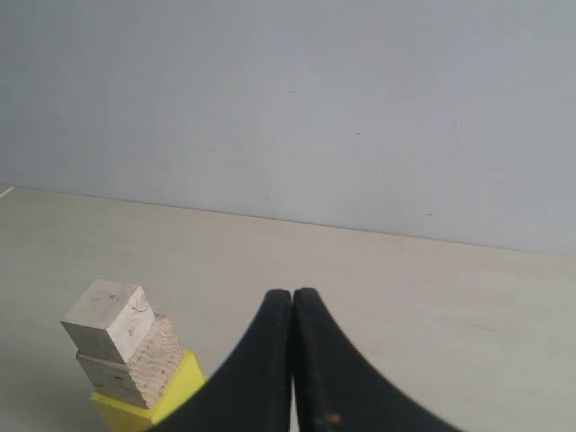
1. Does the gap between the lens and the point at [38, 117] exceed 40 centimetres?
Yes
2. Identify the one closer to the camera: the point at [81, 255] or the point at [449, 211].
The point at [449, 211]
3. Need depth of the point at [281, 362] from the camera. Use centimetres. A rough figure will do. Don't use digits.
Eight centimetres
